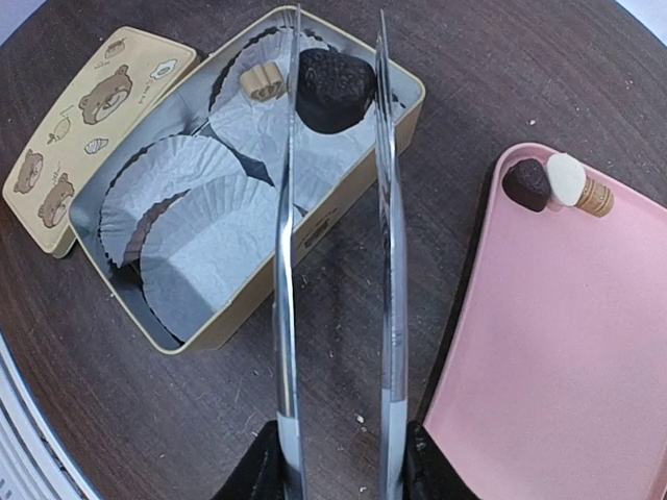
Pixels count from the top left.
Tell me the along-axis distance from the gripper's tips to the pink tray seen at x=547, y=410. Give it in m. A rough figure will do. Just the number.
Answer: 0.06
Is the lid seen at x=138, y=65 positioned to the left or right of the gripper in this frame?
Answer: left
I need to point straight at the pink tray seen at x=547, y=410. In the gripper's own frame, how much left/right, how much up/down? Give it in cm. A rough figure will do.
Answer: right: 13, then down: 7
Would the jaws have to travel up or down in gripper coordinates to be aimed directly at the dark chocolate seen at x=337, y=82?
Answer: up
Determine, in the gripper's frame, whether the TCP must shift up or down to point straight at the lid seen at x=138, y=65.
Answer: up
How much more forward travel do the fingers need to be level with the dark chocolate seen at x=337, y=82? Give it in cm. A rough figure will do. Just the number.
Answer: 6
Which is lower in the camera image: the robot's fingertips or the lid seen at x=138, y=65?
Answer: the robot's fingertips
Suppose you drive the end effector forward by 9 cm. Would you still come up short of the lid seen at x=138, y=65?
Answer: yes
